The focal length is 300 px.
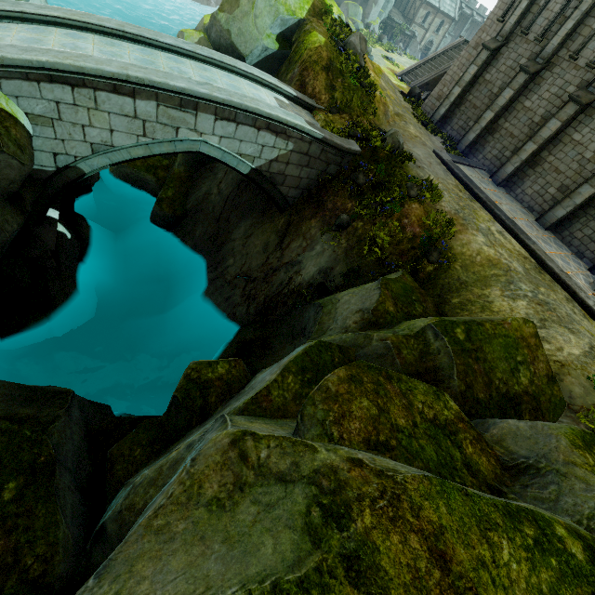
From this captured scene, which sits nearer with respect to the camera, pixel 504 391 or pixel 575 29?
pixel 504 391

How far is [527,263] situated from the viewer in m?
11.3

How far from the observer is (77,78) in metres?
7.41

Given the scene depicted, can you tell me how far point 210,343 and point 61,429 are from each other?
8.09 metres

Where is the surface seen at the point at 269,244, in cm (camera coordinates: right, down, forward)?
(-128, -237, 1343)

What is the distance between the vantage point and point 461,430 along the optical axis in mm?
4797

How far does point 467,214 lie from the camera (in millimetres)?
12156

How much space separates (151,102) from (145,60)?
195 cm

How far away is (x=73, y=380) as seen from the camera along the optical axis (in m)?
12.4

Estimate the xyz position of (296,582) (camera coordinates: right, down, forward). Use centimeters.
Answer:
(-1, 204, 213)

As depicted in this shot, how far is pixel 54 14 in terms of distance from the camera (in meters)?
8.41

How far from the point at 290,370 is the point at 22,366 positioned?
1215 centimetres

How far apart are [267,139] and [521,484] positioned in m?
11.0

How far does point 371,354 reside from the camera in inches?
266

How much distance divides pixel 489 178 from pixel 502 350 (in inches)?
535

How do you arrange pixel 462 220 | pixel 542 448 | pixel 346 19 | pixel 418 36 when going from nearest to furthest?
pixel 542 448
pixel 462 220
pixel 346 19
pixel 418 36

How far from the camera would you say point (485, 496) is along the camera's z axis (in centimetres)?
294

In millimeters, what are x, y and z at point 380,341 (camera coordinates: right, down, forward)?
(1892, 1004, 6766)

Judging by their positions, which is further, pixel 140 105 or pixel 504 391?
pixel 140 105

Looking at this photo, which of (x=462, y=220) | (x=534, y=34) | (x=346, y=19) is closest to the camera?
(x=462, y=220)

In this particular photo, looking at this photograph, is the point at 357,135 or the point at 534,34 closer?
the point at 357,135

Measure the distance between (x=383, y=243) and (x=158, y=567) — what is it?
10967mm

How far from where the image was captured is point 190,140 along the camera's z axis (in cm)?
945
